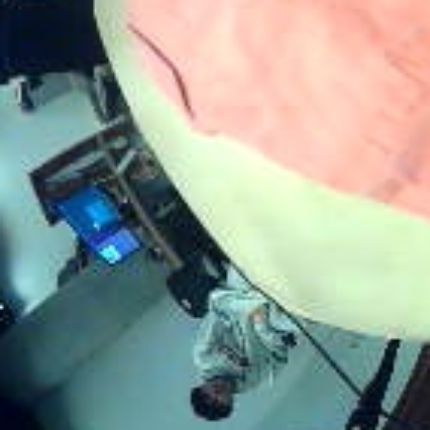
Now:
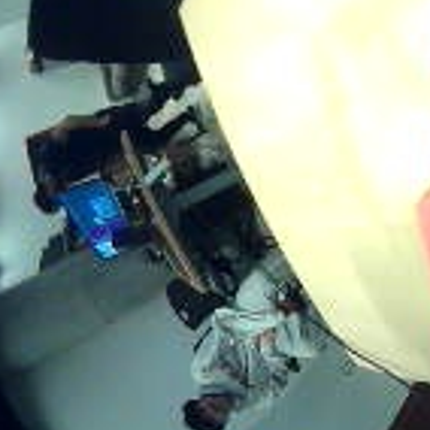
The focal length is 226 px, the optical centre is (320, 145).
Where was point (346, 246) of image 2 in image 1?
[172, 140]
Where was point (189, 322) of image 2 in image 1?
[192, 311]
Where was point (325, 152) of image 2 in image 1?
[137, 62]
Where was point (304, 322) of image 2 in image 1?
hidden
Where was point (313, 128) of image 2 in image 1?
[131, 48]
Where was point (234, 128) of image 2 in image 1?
[120, 78]
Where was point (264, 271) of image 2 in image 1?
hidden
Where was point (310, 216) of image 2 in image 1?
[154, 124]
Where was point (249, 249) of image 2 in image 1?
hidden
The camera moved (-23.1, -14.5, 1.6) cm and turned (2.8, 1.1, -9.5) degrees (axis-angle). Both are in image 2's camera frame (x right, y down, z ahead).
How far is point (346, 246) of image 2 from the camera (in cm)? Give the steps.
Match in image 1: (172, 140)
Lens distortion: too large to triangulate
Depth by eye ≈ 25.1 cm
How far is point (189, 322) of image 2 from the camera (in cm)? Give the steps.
Match in image 1: (192, 311)
Lens distortion: too large to triangulate
Depth by eye ≈ 116.6 cm
